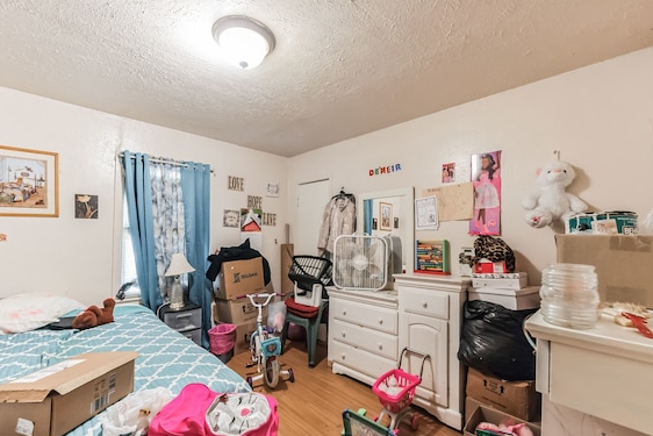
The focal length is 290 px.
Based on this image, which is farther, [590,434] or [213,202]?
[213,202]

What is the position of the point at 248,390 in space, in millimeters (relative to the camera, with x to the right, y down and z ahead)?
(-358, 786, 1270)

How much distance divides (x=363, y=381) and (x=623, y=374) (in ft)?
7.14

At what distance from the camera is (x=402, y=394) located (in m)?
1.78

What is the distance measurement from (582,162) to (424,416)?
204cm

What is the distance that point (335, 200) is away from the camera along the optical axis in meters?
3.33

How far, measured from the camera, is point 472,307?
6.21 ft

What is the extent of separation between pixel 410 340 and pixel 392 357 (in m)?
0.25

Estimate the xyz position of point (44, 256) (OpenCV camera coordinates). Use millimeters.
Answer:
(-2318, 320, 2309)

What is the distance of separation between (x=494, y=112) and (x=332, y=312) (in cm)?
217

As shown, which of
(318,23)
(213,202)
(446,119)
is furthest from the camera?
(213,202)

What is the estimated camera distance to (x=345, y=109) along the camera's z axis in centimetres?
255

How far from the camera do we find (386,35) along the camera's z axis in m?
1.61

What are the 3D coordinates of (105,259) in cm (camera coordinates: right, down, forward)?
(-204, 39, 260)

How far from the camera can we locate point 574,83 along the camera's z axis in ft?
6.36

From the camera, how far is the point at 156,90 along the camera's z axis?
2194 mm

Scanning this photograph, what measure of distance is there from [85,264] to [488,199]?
345 cm

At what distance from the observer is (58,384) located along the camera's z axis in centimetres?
87

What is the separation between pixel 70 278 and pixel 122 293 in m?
0.41

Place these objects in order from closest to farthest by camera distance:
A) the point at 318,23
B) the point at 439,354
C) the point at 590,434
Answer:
the point at 590,434
the point at 318,23
the point at 439,354

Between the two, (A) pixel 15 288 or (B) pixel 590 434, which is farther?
(A) pixel 15 288

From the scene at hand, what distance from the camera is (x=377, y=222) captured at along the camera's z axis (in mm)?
2982

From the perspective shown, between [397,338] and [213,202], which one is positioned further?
[213,202]
